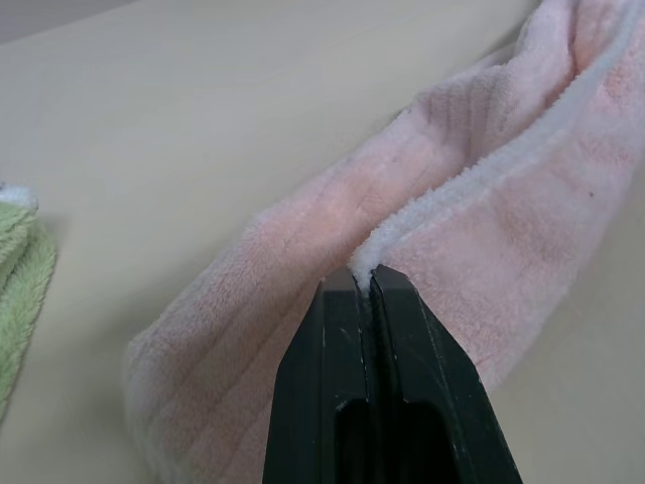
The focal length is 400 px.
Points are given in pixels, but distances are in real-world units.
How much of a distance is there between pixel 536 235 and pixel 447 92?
0.261ft

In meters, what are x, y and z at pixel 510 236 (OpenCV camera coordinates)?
(0.055, -0.002, 0.116)

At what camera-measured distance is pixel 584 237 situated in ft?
0.414

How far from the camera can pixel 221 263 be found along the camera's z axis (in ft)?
0.408

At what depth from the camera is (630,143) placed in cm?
14.8

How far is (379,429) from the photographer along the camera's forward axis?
6.3cm

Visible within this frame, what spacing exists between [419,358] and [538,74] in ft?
0.469

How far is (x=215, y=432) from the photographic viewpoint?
3.96 inches

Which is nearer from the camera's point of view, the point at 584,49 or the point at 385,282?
the point at 385,282

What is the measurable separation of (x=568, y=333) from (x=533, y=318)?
0.016 metres

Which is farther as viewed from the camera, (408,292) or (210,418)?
(210,418)

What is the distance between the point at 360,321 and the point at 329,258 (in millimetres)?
55

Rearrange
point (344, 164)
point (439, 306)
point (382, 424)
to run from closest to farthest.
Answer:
point (382, 424) < point (439, 306) < point (344, 164)

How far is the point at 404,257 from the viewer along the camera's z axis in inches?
4.04

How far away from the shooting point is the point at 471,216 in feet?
0.372

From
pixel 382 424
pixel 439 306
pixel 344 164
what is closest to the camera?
pixel 382 424

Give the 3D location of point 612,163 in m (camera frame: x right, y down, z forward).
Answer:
(0.104, -0.029, 0.142)

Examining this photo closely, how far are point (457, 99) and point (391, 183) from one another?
0.159 ft

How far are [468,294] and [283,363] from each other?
60mm

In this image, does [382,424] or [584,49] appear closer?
[382,424]

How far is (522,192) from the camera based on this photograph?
12.2 centimetres

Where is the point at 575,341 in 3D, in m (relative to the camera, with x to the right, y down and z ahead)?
(0.076, 0.030, 0.119)

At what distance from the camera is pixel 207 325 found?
0.115 meters
